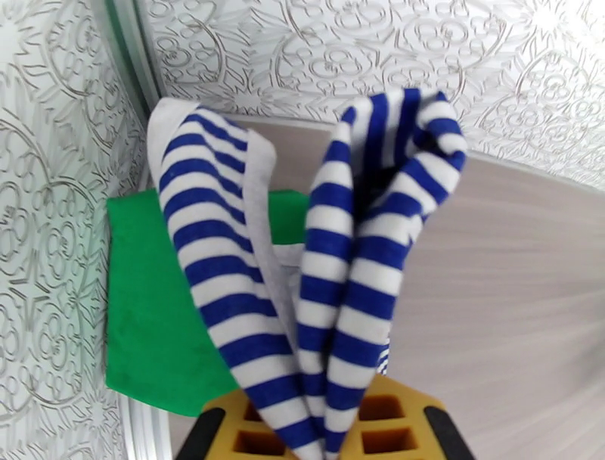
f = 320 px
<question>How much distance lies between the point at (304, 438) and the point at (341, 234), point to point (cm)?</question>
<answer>approx 3.8 cm</answer>
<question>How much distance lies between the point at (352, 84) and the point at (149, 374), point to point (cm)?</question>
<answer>approx 33.2 cm</answer>
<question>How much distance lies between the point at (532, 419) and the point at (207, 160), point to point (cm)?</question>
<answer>approx 48.4 cm</answer>
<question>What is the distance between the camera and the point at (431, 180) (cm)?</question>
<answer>About 5.2 cm from the camera.</answer>
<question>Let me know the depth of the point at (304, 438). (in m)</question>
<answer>The point at (304, 438) sits about 0.048 m away.</answer>
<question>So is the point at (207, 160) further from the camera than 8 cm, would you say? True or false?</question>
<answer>false</answer>
